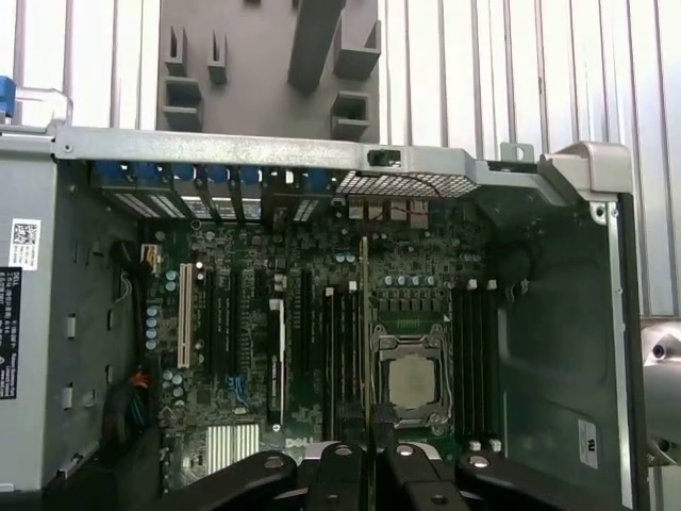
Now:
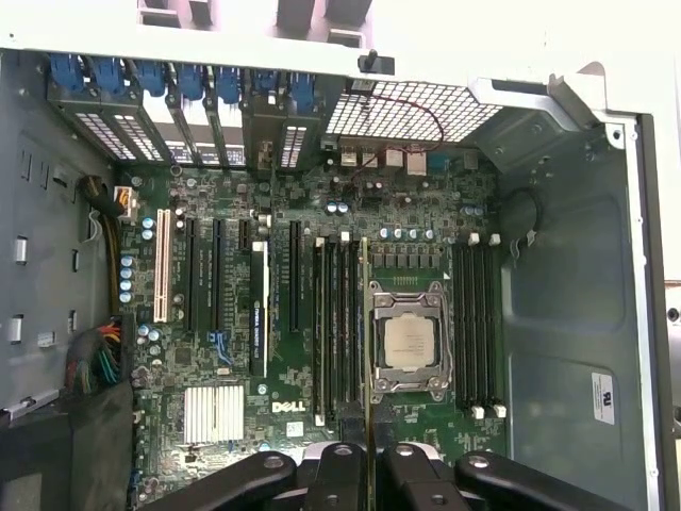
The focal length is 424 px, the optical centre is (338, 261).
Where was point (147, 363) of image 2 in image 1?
[171, 404]
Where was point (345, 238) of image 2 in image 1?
[352, 288]
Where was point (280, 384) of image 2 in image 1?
[292, 422]
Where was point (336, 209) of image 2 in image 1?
[344, 259]
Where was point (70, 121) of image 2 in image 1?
[106, 198]
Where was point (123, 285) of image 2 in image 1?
[149, 333]
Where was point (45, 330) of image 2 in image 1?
[87, 390]
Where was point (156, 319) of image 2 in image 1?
[180, 366]
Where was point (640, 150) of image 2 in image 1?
[620, 226]
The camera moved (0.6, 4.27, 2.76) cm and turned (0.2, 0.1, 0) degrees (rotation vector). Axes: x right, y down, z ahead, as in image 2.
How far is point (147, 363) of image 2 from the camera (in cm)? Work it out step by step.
In image 1: (171, 404)
Lens distortion: small
With the camera's turn undone = (171, 404) rotated by (-0.2, -0.1, 0) degrees = (170, 406)
Disparity in y = 406 − 363 = 43 px
Pixels from centre = 406 − 261 = 145 px
Depth = (focal length × move down − pixels from centre × move ahead) / disparity = (424 × 4.27 − 145 × 2.76) / 43 = (1810.48 − 400.2) / 43 = 1410.28 / 43 = 32.8 cm
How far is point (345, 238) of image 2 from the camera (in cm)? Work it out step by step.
In image 1: (352, 288)
Lens distortion: small
With the camera's turn undone = (352, 288) rotated by (-0.2, -0.1, 0) degrees = (351, 289)
Disparity in y = 289 − 238 = 51 px
Pixels from centre = 289 − 261 = 28 px
Depth = (focal length × move down − pixels from centre × move ahead) / disparity = (424 × 4.27 − 28 × 2.76) / 51 = (1810.48 − 77.28) / 51 = 1733.2 / 51 = 34.0 cm
